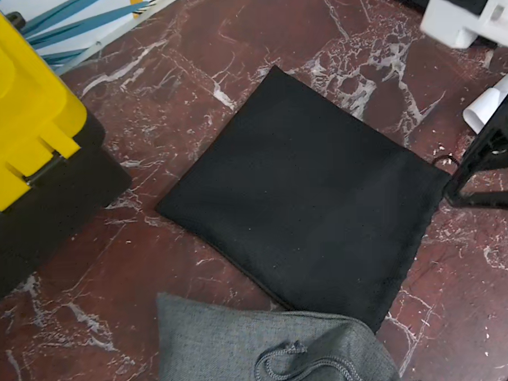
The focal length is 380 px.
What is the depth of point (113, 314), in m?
0.37
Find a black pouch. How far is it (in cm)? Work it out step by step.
Pixel: (307, 198)
Edges: (212, 143), (409, 266)
Span in pixels = sqrt((409 - 212)^2 + (266 - 143)^2) = 232 px
Real span ≈ 24.2 cm
Distance = focal length * real span / span in pixels = 380 * 24.2 / 232 = 39.6 cm
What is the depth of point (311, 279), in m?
0.38
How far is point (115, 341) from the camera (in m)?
0.37
